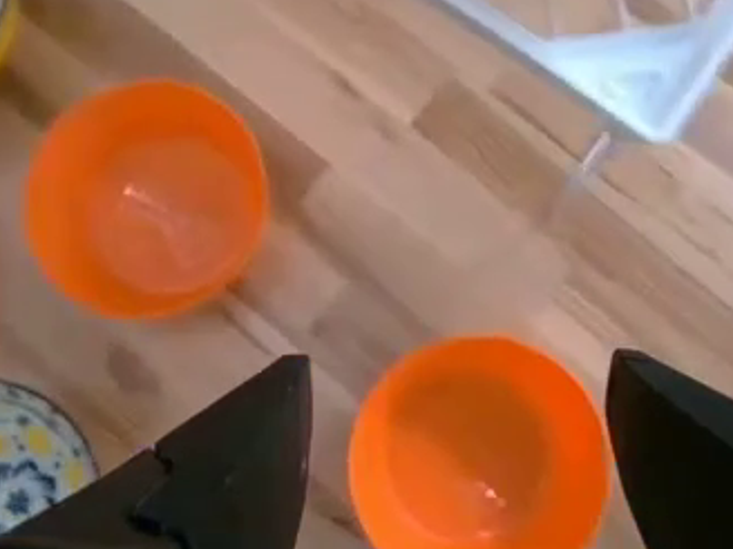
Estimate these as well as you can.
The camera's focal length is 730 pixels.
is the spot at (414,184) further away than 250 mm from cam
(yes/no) yes
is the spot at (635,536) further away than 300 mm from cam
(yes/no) yes
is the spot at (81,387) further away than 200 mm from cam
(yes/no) yes
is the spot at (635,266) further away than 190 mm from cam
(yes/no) yes
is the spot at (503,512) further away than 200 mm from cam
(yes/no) yes
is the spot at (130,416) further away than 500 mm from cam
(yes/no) no
